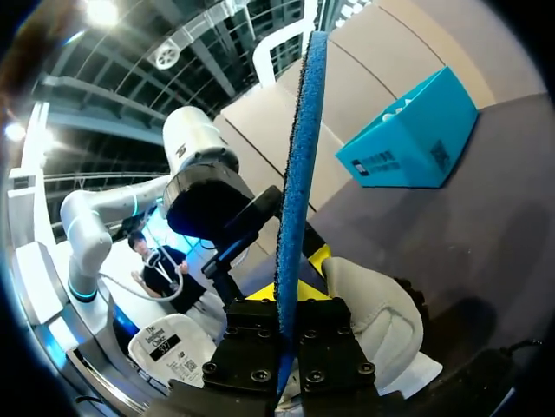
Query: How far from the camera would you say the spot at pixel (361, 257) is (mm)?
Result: 285
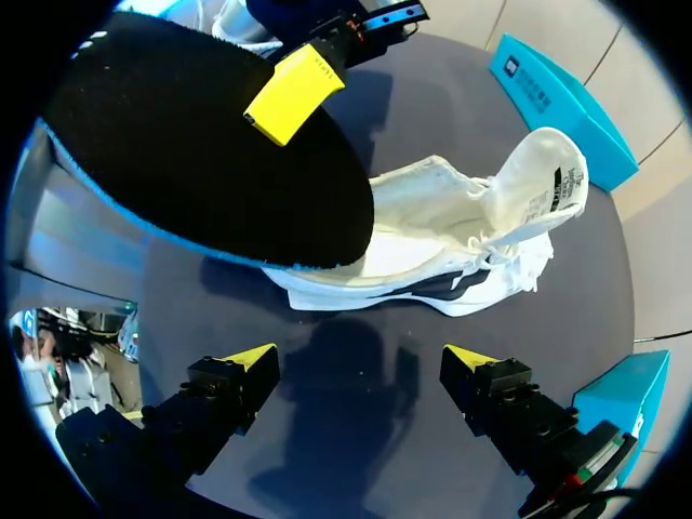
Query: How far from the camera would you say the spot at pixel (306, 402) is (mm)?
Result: 188
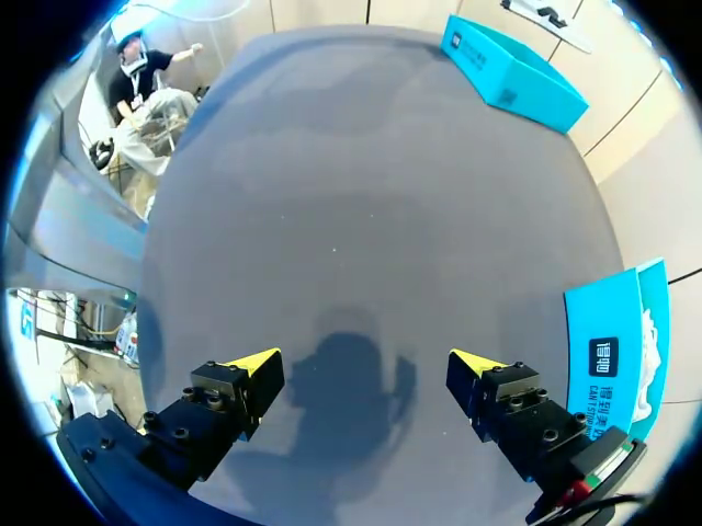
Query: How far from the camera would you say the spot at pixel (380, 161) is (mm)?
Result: 285
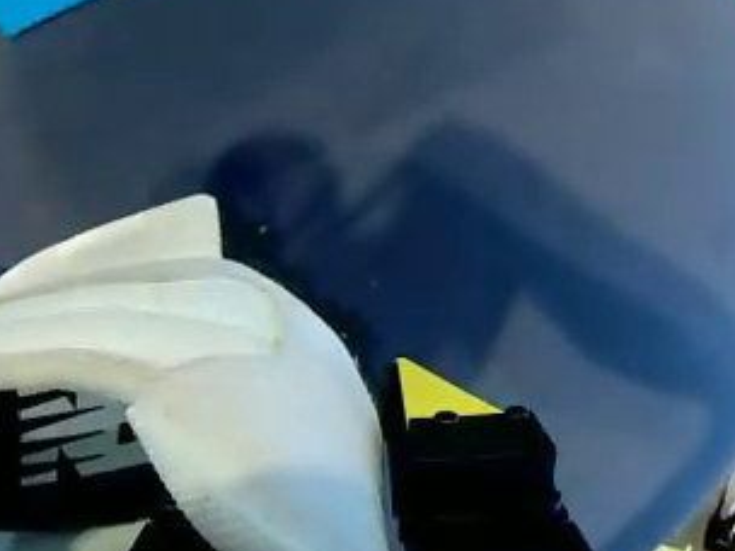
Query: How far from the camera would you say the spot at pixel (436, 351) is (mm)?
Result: 319
